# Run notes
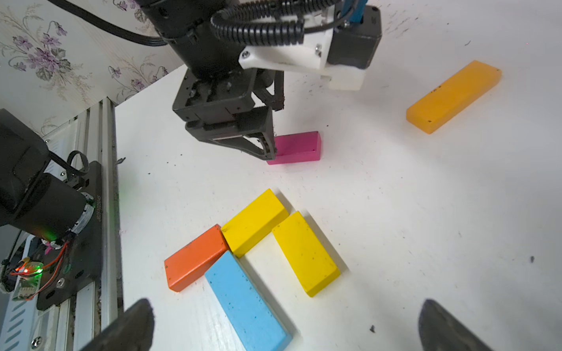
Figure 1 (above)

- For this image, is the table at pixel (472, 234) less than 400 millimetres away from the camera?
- yes
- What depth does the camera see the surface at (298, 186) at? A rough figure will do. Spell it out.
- two hundred seventy-four millimetres
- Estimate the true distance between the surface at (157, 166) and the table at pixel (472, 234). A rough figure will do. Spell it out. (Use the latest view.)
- three hundred sixty millimetres
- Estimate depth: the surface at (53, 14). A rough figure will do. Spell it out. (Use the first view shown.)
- four hundred forty-six millimetres
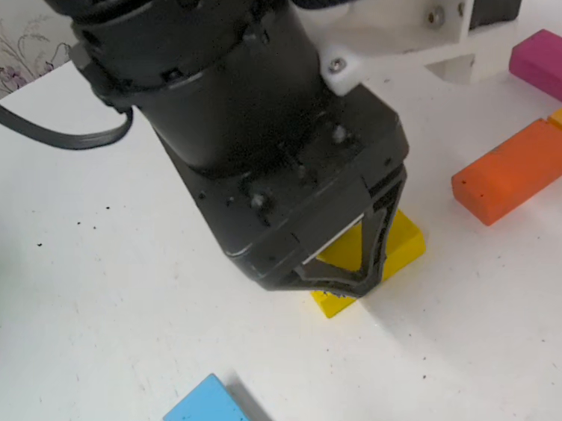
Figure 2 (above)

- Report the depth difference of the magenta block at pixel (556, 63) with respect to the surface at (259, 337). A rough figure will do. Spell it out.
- forty millimetres
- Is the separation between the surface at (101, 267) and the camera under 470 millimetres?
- yes
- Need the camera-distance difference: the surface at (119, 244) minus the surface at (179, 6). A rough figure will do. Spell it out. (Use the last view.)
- two hundred six millimetres
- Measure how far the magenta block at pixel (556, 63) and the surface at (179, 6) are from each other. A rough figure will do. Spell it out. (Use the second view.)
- two hundred forty-eight millimetres
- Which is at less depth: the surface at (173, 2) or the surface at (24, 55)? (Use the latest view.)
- the surface at (173, 2)
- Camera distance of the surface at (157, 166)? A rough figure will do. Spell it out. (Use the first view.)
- three hundred sixty-eight millimetres
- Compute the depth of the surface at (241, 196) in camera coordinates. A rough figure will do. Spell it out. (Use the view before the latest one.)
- two hundred ninety-one millimetres
